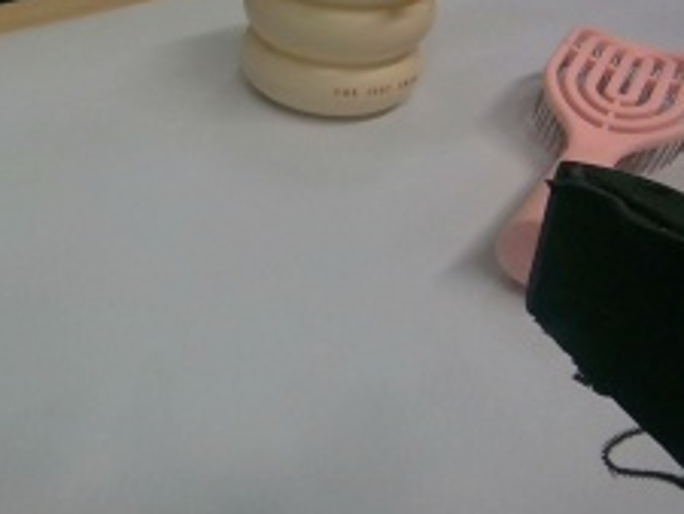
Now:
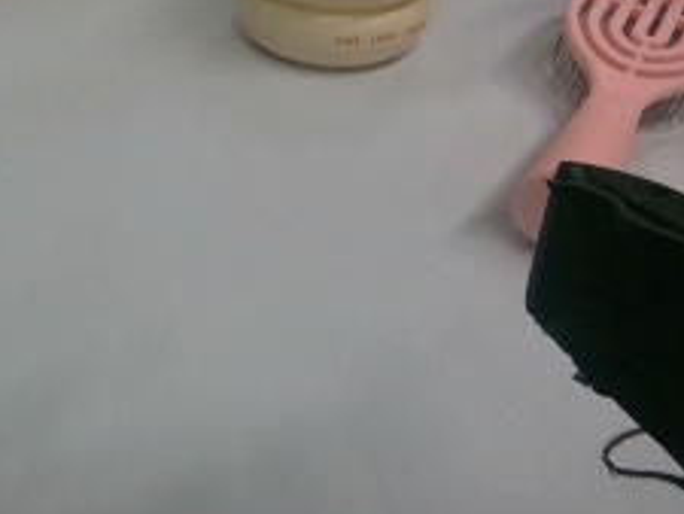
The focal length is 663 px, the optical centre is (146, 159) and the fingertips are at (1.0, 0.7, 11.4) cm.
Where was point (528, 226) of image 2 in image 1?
[514, 266]
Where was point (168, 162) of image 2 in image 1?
[179, 202]
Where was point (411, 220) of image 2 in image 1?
[406, 261]
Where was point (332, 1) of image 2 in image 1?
[331, 56]
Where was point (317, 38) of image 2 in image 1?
[317, 89]
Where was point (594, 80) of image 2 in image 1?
[571, 134]
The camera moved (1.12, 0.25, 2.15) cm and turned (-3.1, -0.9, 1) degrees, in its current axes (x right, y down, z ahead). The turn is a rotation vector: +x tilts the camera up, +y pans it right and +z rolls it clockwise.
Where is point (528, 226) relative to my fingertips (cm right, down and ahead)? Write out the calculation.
In image 1: (514, 266)
Lens distortion: small
With the camera's turn undone = (514, 266) rotated by (3.1, 0.9, -1) degrees = (527, 224)
Parallax in y = 224 - 226 = -2 px, too small to triangulate
Estimated depth ≈ 23.9 cm
Right of the camera ≈ 13.9 cm
Down from the camera ≈ 2.5 cm
From the fingertips = (right, down, depth) - fingertips = (13.9, 2.5, 23.9) - (1.0, 0.7, 11.4) = (12.9, 1.8, 12.5) cm
Between the fingers? no
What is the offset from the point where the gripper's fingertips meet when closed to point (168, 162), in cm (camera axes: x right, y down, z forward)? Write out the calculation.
In image 1: (179, 202)
Lens distortion: small
With the camera's turn undone = (179, 202) rotated by (3.1, 0.9, -1) degrees = (190, 165)
Parallax in x = 190 - 168 = 22 px
Pixels from centre = 190 - 146 = 44 px
Depth = (focal length * move right - pixels from centre * move ahead) / parallax = (663 * 1.12 - 44 * 2.15) / 22 = (742.56 - 94.6) / 22 = 647.96 / 22 = 29.5 cm
Right of the camera = (x - centre x) * depth / focal length = (168 - 146) * 29.5 / 663 = 1.0 cm
Down from the camera = (y - centre y) * depth / focal length = (162 - 159) * 29.5 / 663 = 0.1 cm
From the fingertips = (right, down, depth) - fingertips = (1.0, 0.1, 29.5) - (1.0, 0.7, 11.4) = (0.0, -0.6, 18.1) cm
Between the fingers? no
